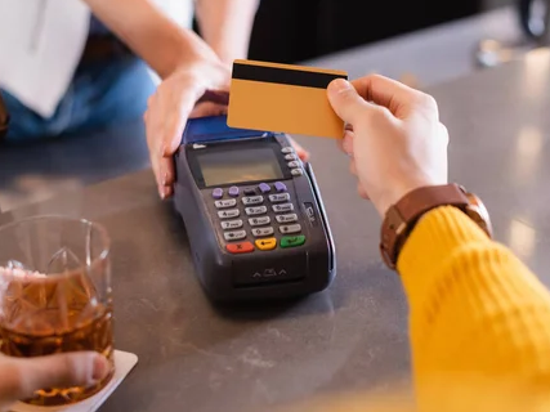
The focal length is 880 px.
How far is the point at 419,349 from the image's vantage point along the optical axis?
58cm

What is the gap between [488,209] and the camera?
34.1 inches

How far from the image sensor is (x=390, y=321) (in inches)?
28.3

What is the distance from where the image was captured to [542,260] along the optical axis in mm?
787

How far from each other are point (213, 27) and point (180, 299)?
588 millimetres

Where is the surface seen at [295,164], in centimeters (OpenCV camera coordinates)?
(2, -4, 80)

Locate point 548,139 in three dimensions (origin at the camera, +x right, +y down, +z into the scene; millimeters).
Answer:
(313, -76, 1003)

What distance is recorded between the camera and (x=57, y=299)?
2.06ft

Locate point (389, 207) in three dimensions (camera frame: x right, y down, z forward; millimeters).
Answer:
(86, 1, 661)

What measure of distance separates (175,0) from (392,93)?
77 centimetres

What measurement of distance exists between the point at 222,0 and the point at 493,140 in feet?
1.55

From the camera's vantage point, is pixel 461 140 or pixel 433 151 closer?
pixel 433 151

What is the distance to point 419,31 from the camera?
2922 mm

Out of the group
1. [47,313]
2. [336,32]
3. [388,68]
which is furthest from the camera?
[336,32]

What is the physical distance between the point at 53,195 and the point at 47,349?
1.36 ft

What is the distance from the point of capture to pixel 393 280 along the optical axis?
0.77m

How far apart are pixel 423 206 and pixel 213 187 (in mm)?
213

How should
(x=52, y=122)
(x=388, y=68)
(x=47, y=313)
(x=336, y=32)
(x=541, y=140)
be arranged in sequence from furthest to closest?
1. (x=336, y=32)
2. (x=388, y=68)
3. (x=52, y=122)
4. (x=541, y=140)
5. (x=47, y=313)

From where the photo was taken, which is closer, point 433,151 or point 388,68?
point 433,151

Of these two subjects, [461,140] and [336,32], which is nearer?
[461,140]

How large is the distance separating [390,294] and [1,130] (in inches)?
17.6

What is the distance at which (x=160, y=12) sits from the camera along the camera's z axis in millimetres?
1113

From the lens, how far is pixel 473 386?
0.39 meters
